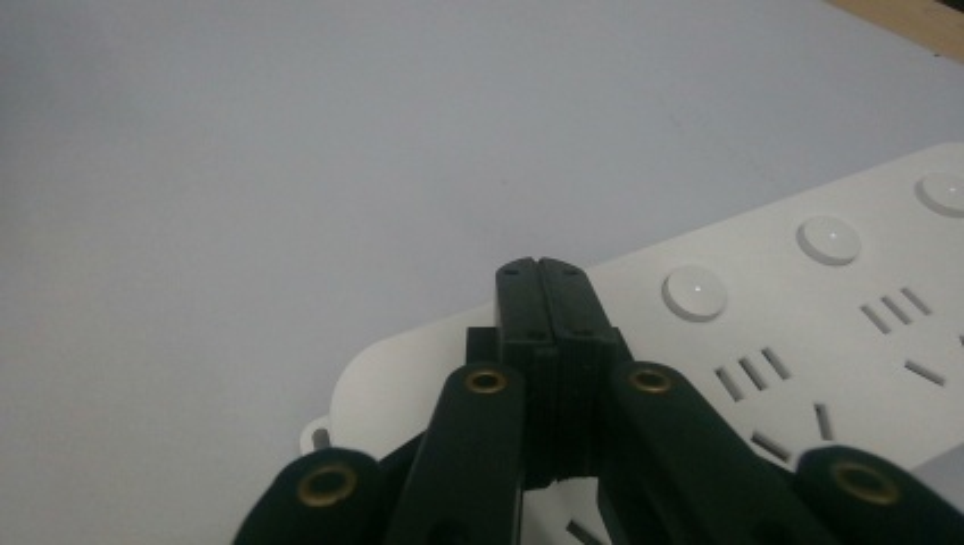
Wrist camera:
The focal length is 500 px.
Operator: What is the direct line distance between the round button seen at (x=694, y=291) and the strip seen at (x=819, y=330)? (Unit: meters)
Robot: 0.030 meters
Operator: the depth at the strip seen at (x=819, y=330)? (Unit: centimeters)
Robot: 11.5 centimeters
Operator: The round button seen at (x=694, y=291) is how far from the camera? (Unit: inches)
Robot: 4.6 inches
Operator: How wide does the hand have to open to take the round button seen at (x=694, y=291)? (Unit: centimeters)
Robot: 1.5 centimeters
